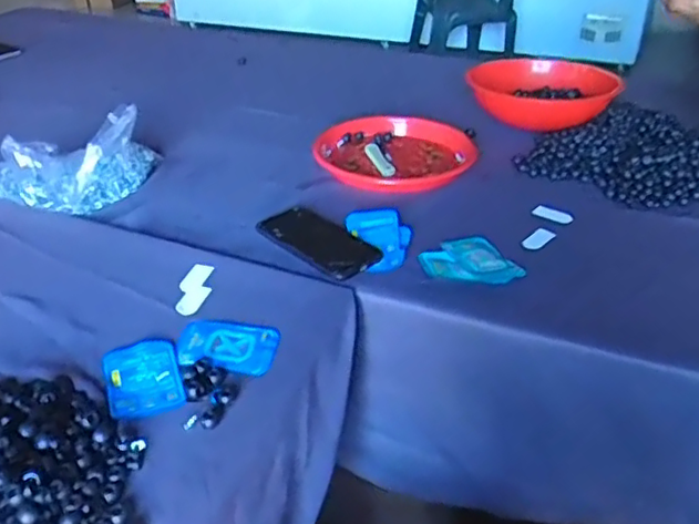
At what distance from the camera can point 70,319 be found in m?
0.701

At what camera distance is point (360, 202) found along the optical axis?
36.43 inches

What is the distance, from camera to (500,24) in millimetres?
2714

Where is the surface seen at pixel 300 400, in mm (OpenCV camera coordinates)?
(-47, 132, 658)

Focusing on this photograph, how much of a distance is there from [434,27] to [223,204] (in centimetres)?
209.8

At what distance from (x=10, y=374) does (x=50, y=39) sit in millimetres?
1262

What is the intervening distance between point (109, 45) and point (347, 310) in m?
1.305

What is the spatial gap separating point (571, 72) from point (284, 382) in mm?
812

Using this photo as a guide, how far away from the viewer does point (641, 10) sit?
251.6 cm

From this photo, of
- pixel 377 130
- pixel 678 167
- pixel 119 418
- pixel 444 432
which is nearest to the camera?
pixel 119 418

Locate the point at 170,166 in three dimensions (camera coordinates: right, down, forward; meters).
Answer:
(-0.279, -0.148, 1.051)

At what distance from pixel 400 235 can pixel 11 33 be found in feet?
4.129

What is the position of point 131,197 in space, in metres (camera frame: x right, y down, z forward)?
(-0.308, -0.090, 0.951)

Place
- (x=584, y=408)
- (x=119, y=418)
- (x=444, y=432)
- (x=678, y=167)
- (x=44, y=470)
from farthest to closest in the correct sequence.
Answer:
(x=678, y=167) > (x=444, y=432) > (x=584, y=408) > (x=119, y=418) > (x=44, y=470)

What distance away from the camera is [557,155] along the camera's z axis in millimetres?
1038

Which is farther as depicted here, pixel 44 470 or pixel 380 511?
pixel 380 511

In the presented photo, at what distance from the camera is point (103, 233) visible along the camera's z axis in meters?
0.845

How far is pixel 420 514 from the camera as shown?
3.440ft

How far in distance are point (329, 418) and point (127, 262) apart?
29.5 centimetres

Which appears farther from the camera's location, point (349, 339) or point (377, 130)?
point (377, 130)

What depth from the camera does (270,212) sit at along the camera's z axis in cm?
88.9

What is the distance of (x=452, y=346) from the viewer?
75.2 centimetres

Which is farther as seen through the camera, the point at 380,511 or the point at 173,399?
the point at 380,511
